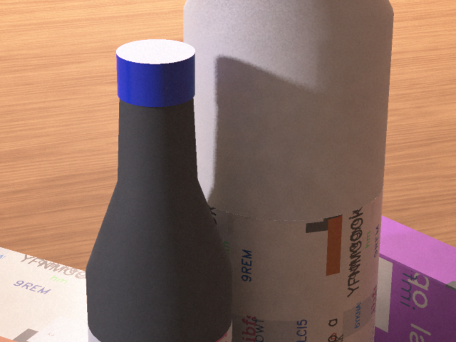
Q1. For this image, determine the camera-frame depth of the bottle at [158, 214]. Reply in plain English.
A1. Close to 48.4 centimetres.

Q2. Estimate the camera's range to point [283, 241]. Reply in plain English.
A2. Point [283, 241] sits about 52.1 centimetres away.

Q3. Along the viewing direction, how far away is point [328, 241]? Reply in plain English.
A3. Depth: 52.5 centimetres.

